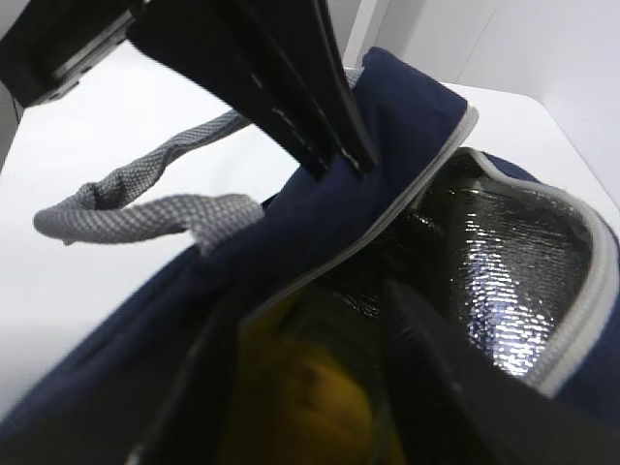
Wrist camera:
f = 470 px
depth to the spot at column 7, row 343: 29 cm
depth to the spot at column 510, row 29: 73 cm
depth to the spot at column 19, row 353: 29 cm
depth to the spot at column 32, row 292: 31 cm
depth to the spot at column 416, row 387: 9 cm
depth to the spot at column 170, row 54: 13 cm
